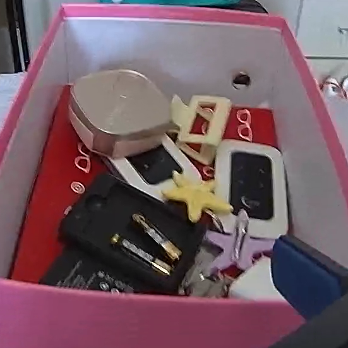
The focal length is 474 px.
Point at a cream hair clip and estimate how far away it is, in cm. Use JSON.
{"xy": [197, 124], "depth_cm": 40.1}
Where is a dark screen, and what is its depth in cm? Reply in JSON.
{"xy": [254, 187], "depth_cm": 36.0}
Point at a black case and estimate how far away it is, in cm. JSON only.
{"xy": [128, 238], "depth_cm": 31.1}
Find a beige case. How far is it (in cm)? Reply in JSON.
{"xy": [118, 111], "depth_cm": 36.6}
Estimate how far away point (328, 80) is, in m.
1.272
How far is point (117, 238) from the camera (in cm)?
30.5
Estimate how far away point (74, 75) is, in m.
0.452
